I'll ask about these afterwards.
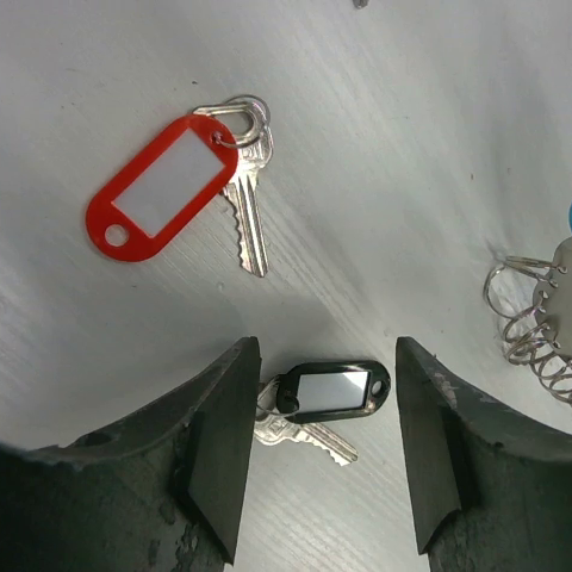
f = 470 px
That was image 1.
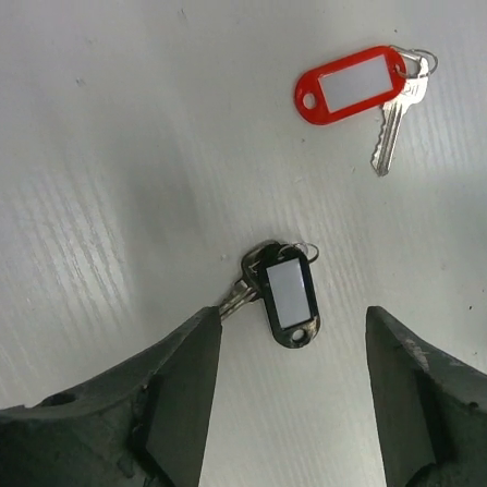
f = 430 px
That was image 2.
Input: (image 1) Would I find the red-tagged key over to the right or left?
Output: left
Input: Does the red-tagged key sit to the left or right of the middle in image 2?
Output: right
